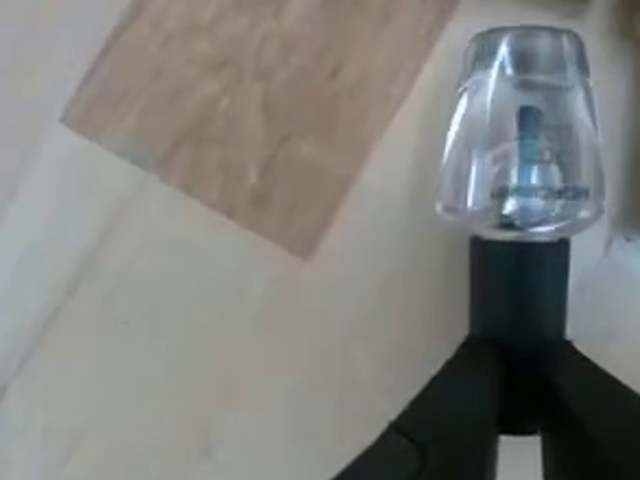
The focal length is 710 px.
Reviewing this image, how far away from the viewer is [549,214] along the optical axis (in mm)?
95

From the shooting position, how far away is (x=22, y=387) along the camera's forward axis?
0.123 m

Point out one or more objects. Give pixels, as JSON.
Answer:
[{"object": "clear nail polish bottle", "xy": [518, 127]}]

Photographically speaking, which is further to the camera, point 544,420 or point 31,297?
point 31,297

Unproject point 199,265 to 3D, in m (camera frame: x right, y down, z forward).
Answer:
(-0.019, 0.004, 0.122)

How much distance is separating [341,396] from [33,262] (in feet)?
0.178

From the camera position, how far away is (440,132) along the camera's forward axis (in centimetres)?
11.8

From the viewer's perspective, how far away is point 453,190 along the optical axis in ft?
0.333

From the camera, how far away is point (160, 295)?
0.123 m

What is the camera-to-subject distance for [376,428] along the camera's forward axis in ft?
0.396

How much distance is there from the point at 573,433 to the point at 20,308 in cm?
9.0

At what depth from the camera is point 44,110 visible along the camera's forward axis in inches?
4.88

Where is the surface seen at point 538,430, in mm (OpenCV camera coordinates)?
(31, 27, 96)

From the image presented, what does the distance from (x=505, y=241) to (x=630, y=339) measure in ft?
0.121

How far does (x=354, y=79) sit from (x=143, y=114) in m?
0.035

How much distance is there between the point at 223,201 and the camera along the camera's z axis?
0.399ft

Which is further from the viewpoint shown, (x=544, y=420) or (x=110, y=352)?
(x=110, y=352)
